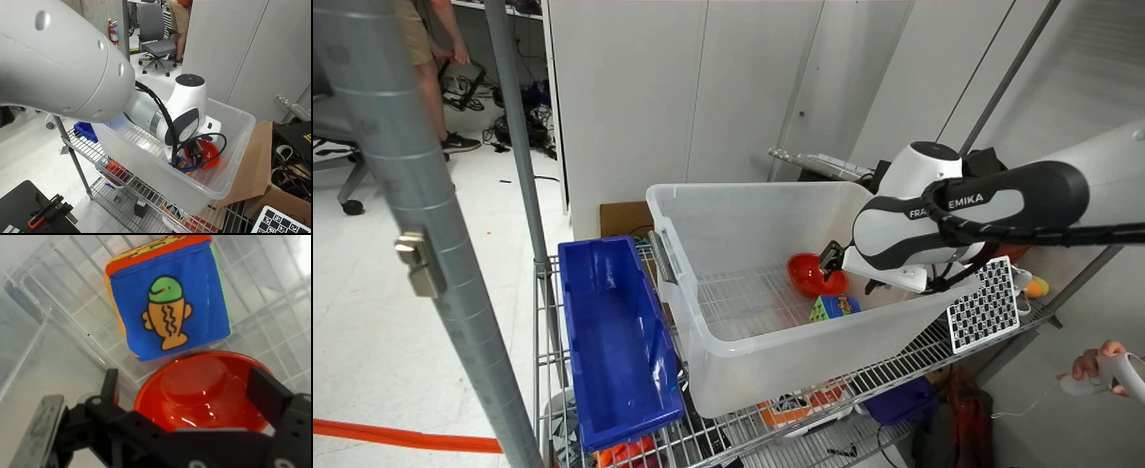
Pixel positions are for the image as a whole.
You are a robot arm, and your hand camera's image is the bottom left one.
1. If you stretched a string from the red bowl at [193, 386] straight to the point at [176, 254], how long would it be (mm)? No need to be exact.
166 mm
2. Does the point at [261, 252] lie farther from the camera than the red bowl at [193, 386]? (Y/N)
N
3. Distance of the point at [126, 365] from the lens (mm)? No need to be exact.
290 mm
